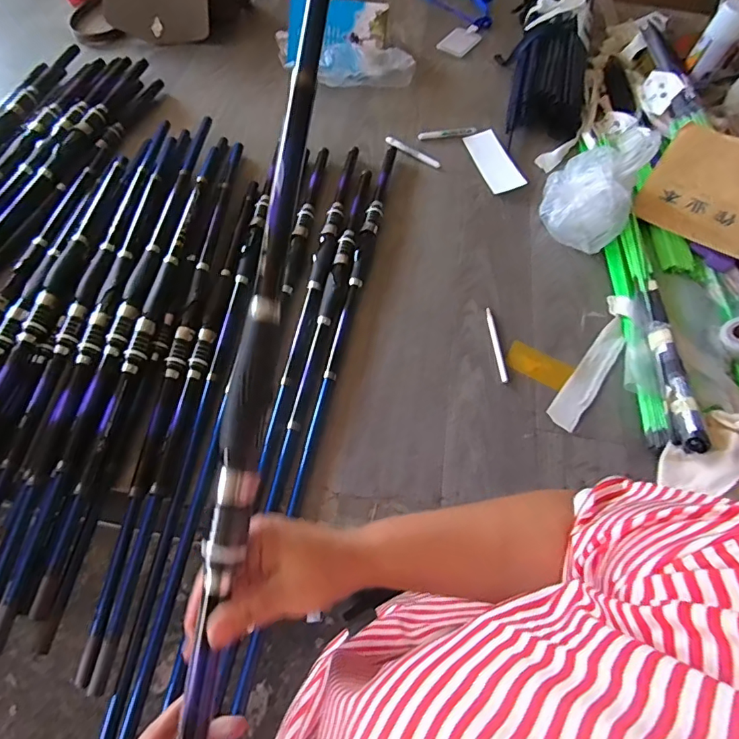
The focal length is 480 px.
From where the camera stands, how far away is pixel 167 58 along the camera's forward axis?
95.2 cm

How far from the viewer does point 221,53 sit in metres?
1.008

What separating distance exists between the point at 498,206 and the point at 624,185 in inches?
7.81

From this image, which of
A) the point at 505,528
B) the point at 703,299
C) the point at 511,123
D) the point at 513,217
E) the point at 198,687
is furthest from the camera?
the point at 511,123

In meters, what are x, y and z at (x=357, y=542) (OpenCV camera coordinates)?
(-0.010, 0.122, 0.349)

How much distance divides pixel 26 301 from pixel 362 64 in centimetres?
79.4

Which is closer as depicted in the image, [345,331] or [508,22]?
[345,331]

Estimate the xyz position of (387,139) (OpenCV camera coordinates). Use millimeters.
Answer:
(33, -453, 931)

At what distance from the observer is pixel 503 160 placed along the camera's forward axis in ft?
3.031

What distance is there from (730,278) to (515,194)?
14.59 inches

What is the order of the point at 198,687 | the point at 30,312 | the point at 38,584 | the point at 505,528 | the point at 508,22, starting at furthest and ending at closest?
the point at 508,22
the point at 30,312
the point at 38,584
the point at 505,528
the point at 198,687

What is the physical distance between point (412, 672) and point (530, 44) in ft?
4.090

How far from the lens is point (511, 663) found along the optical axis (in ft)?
0.781

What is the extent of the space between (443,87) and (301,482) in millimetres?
929

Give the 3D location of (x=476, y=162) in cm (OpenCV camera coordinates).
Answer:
(20.5, -40.2, 93.4)

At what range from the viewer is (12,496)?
0.527 metres

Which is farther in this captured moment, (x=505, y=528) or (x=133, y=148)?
(x=133, y=148)

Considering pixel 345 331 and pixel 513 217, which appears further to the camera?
pixel 513 217

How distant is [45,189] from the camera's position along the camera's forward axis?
75.1cm

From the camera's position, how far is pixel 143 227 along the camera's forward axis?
71.5cm

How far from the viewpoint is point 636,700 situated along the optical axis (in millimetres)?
202

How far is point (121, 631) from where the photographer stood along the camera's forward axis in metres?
0.504

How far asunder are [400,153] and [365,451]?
1.971 ft
